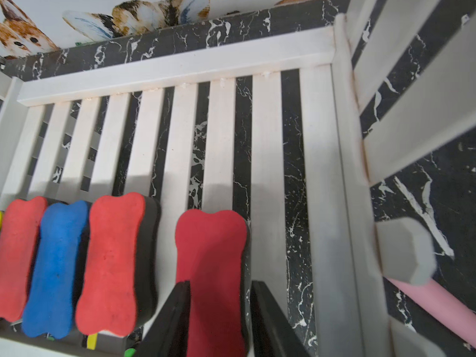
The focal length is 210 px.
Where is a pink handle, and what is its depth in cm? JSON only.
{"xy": [433, 297], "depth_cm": 17.8}
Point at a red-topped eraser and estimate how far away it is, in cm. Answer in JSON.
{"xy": [3, 300], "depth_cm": 12.9}
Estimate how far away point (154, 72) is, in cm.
17.4
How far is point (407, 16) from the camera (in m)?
0.075
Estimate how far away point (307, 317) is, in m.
0.070
